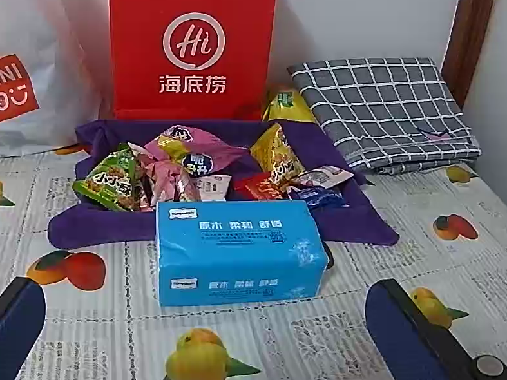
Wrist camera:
What does the blue tissue pack measure across? Report lengths in inches. A rough figure will do. Use a full sentence.
A gripper closing on the blue tissue pack needs an opening of about 4 inches.
The red paper bag at pixel (192,17) is how far from the camera? Report lengths in inches. A rough figure will do. Use a full sentence.
In this image, the depth of the red paper bag at pixel (192,17) is roughly 20 inches.
how far between the grey checked cloth at pixel (392,116) and the blue tissue pack at pixel (220,252)
Report lengths in inches. A rough figure will do. Reply in plain English.
Straight-line distance, the grey checked cloth at pixel (392,116) to the blue tissue pack at pixel (220,252): 18 inches.
What's the end-to-end length of the blue tissue pack? Report lengths in inches. A rough figure will do. Use a full sentence.
Tip to tip, the blue tissue pack measures about 6 inches.
